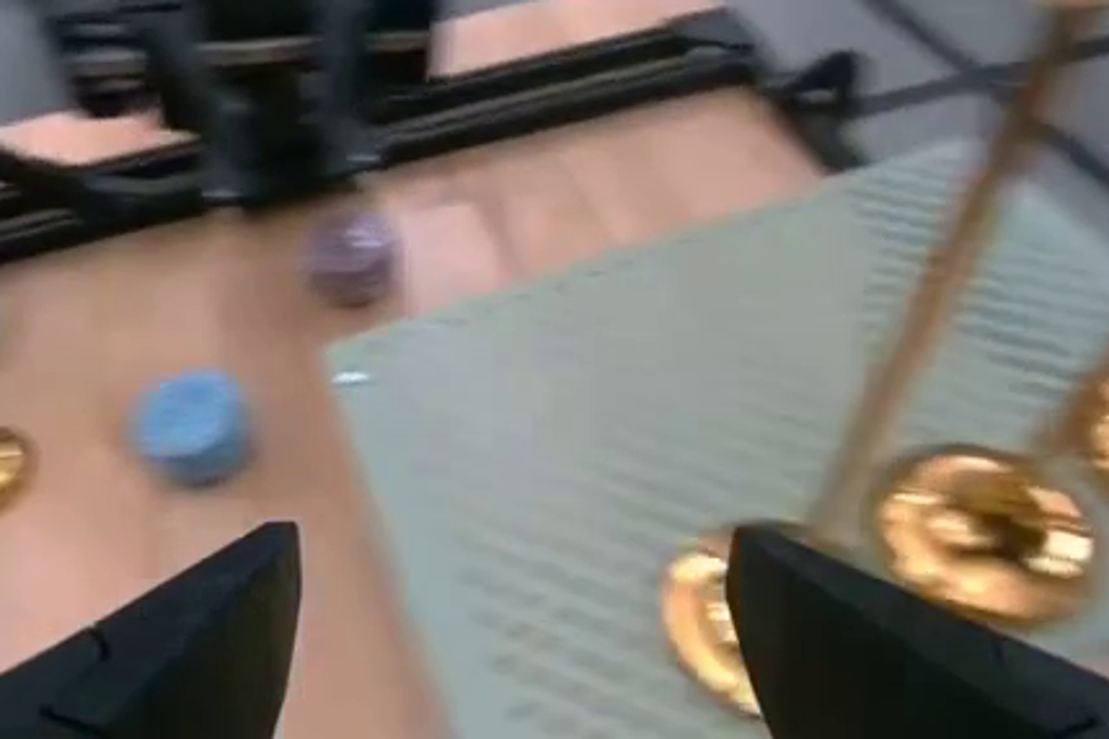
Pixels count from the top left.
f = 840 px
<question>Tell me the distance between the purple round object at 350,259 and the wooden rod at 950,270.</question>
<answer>roughly 406 millimeters</answer>
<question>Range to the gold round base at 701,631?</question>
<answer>Maybe 258 millimeters.</answer>
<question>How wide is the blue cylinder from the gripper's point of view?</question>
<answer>61 millimeters</answer>
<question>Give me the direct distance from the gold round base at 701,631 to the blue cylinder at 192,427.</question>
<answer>Around 300 millimeters, point to point.</answer>
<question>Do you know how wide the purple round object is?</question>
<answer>About 56 millimeters across.</answer>
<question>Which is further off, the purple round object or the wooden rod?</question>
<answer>Farther: the purple round object</answer>
